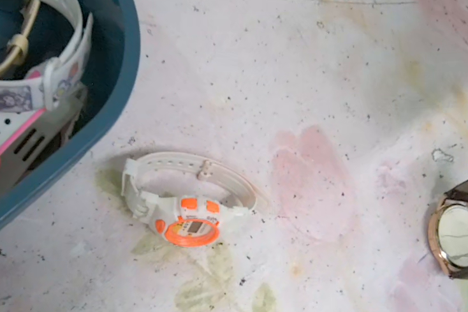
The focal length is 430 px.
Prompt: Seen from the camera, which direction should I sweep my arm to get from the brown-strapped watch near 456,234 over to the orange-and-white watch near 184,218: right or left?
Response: Left

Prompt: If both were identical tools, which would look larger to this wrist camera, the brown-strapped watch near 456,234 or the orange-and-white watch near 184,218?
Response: The orange-and-white watch

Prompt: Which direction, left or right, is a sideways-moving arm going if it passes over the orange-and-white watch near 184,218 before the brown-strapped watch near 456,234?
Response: Right

